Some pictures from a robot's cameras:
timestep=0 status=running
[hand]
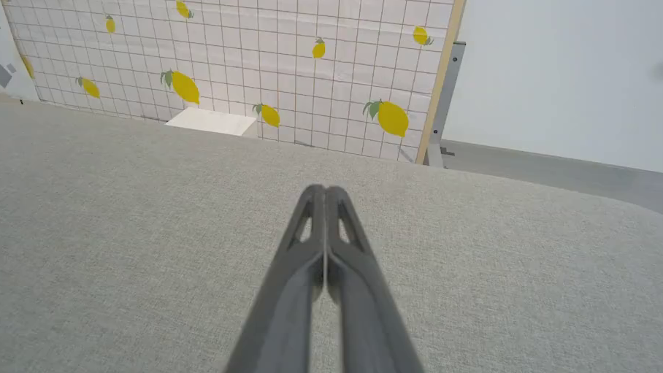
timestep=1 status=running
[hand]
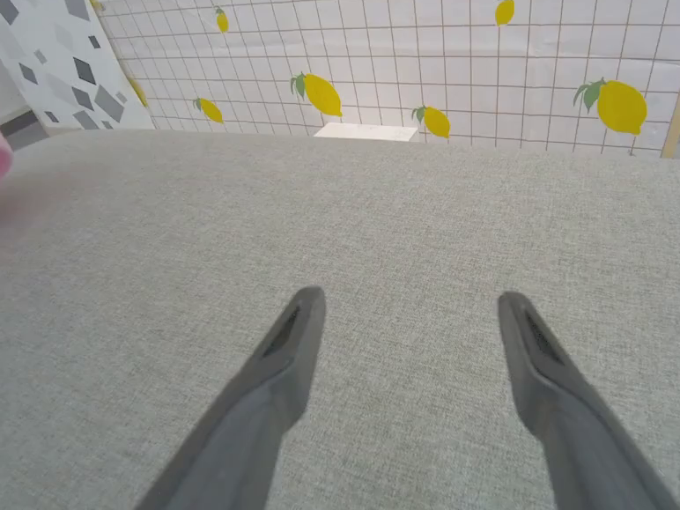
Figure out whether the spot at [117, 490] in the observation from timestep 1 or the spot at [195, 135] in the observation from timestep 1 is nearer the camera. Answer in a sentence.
The nearer one is the spot at [117, 490] in the observation from timestep 1.

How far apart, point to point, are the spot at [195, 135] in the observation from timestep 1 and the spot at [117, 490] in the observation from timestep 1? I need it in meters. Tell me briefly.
Roughly 0.372 meters.

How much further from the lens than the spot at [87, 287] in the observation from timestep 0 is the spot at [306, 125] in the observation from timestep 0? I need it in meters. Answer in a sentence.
My estimate is 0.714 meters.

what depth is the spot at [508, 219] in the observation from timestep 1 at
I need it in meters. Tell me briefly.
Around 0.254 meters.

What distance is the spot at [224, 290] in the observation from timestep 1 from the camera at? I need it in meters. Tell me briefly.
0.251 meters from the camera.

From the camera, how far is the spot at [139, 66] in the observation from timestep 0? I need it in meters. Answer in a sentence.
The camera is 0.970 meters from the spot at [139, 66] in the observation from timestep 0.

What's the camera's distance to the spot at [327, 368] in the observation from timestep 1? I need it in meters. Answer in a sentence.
It's about 0.195 meters away.

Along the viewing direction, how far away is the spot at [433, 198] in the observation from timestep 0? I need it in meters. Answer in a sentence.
I'd say 0.395 meters.

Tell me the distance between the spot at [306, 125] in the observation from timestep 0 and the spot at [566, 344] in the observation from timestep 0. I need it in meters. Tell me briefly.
Estimated: 0.797 meters.

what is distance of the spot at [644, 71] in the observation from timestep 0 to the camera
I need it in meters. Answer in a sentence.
I'd estimate 0.910 meters.

